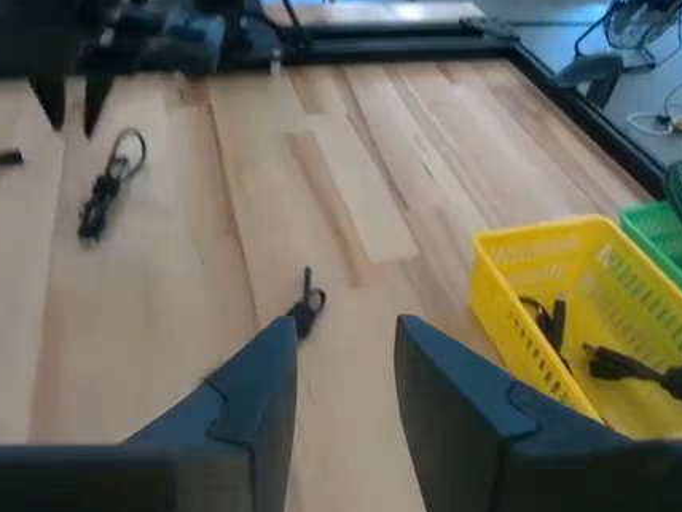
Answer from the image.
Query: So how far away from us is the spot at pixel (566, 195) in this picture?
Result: About 49 centimeters.
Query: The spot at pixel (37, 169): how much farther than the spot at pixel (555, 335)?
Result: About 6 centimeters.
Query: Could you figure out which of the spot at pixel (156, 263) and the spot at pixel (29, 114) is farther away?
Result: The spot at pixel (29, 114).
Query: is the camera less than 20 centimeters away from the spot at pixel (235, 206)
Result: No.
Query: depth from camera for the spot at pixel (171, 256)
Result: About 37 centimeters.
